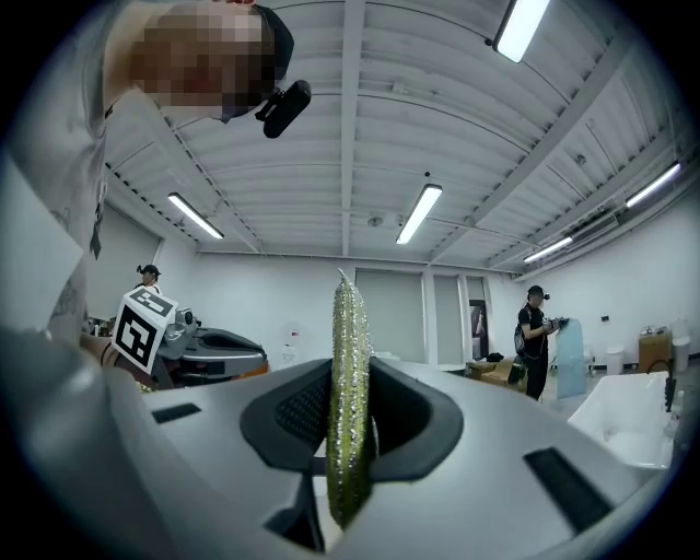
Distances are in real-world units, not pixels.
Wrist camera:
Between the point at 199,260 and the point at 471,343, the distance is 696.6cm.
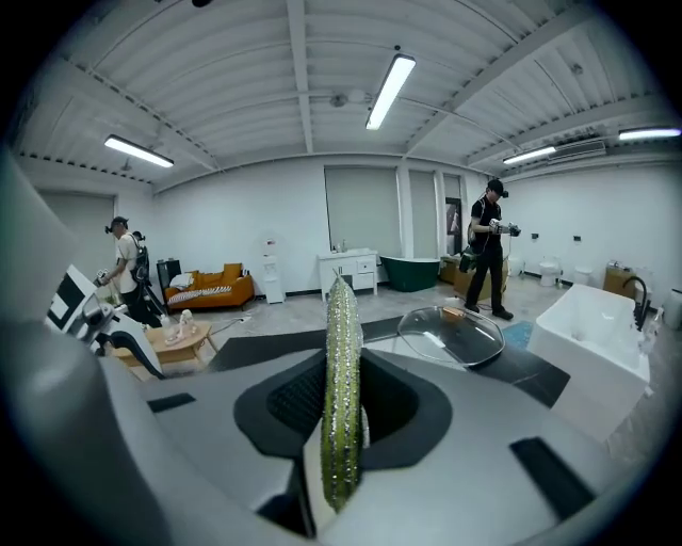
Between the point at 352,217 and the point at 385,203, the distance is 79.1cm.
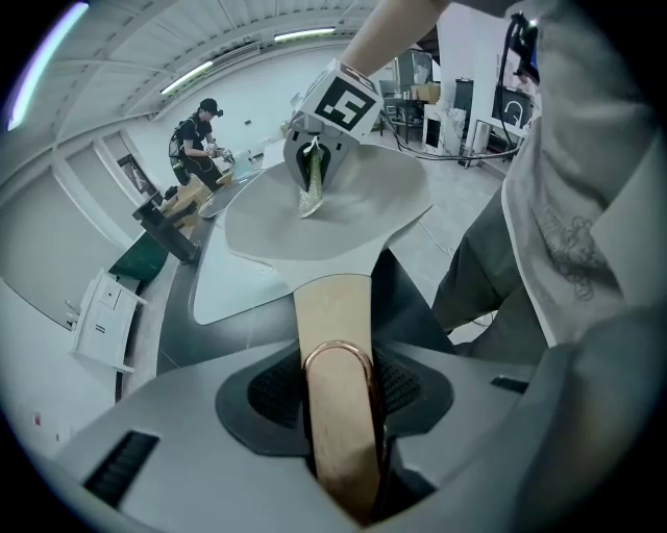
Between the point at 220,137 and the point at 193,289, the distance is 524.3cm.
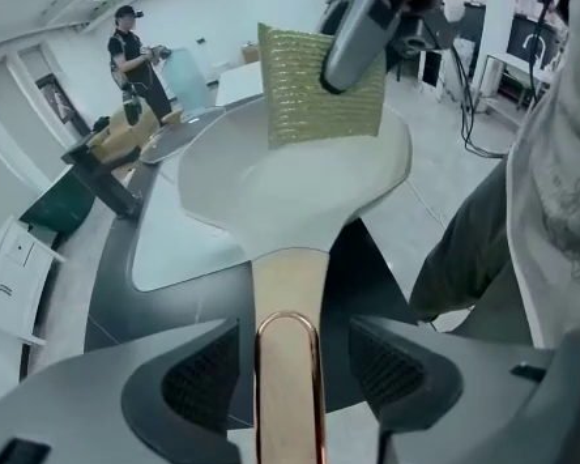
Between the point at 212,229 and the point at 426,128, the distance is 219.2cm.
